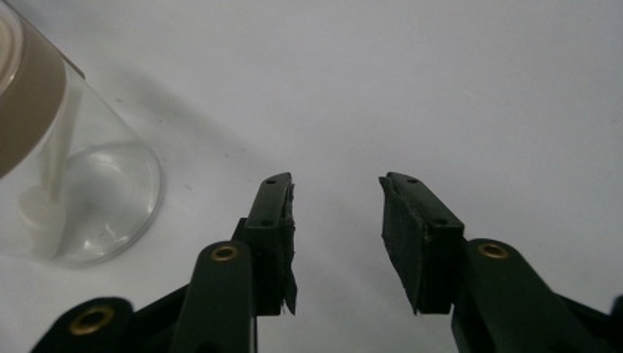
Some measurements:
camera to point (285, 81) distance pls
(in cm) 20.7 cm.
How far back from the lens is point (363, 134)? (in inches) 7.4 in.
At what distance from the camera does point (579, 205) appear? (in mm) 163 mm.
